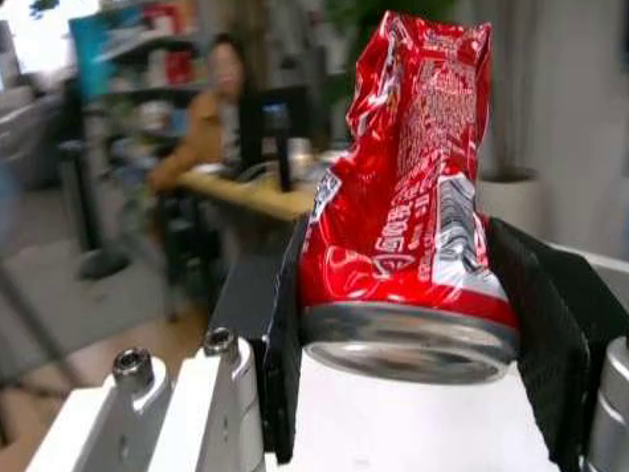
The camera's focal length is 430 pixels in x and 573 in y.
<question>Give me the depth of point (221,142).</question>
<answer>In camera coordinates, point (221,142) has a depth of 219.2 cm.</answer>
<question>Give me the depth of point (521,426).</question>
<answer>In camera coordinates, point (521,426) has a depth of 43.8 cm.</answer>
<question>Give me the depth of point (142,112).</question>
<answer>In camera coordinates, point (142,112) has a depth of 305.3 cm.</answer>
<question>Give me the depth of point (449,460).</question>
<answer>In camera coordinates, point (449,460) has a depth of 42.1 cm.</answer>
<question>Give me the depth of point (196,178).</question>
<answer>In camera coordinates, point (196,178) has a depth of 192.5 cm.</answer>
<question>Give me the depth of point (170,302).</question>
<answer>In camera coordinates, point (170,302) has a depth of 264.0 cm.</answer>
